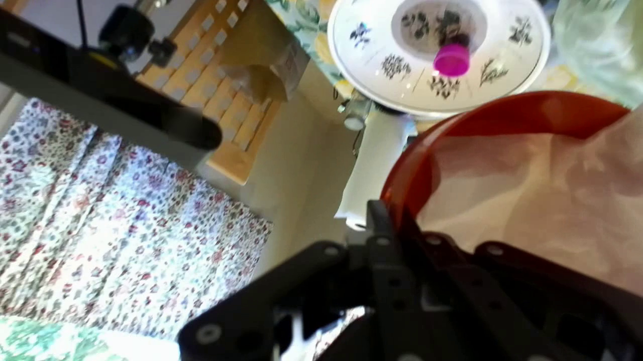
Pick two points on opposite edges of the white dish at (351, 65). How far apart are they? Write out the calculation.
Real size ≈ 33.8 cm
Edge pixels: (333, 59), (546, 59)
Size in the image = 546 - 333 = 213 px
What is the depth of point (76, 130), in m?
1.353
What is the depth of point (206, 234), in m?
1.848
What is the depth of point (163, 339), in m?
1.686
